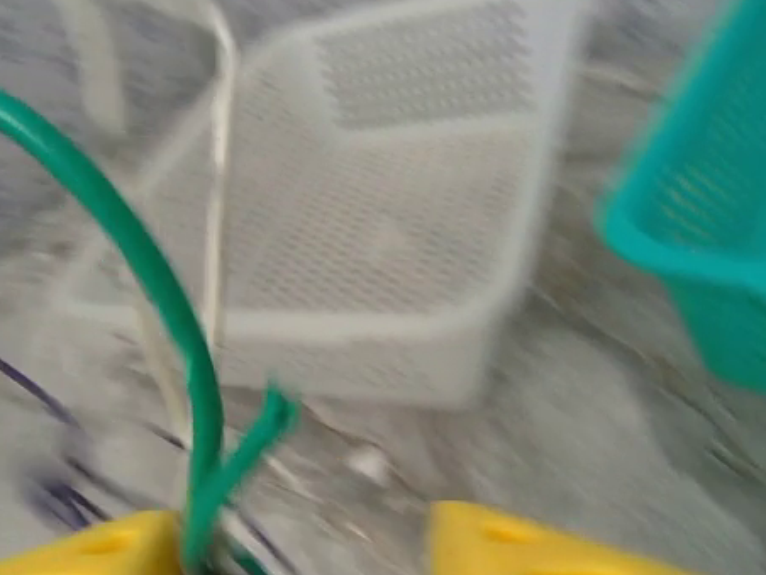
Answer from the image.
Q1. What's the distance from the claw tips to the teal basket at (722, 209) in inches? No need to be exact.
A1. approx. 13 inches

